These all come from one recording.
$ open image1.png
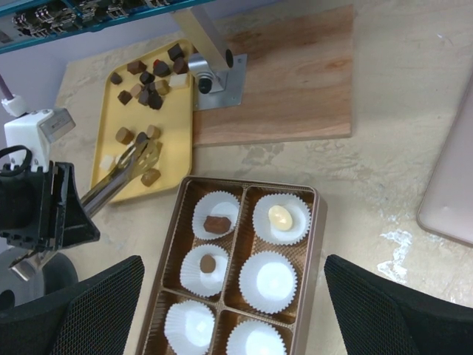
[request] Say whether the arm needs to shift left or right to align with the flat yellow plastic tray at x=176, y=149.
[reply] Left
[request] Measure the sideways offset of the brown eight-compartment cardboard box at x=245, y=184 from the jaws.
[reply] Right by 1.4 cm
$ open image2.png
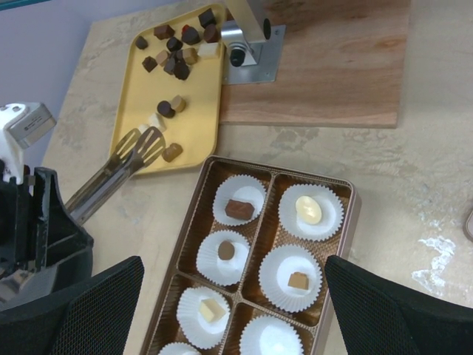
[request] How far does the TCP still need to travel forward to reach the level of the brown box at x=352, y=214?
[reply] About 14.8 cm
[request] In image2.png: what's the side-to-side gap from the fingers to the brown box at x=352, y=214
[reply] Right by 12.7 cm
